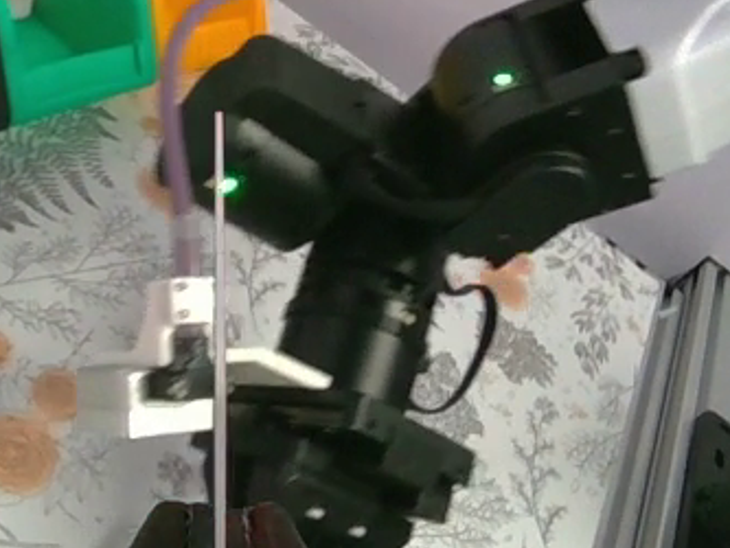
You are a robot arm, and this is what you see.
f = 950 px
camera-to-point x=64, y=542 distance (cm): 39.0
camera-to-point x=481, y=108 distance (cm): 33.8
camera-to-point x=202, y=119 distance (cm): 34.4
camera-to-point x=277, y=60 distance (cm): 33.5
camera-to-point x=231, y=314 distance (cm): 53.0
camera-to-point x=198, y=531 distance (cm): 8.8
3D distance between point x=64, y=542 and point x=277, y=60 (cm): 21.8
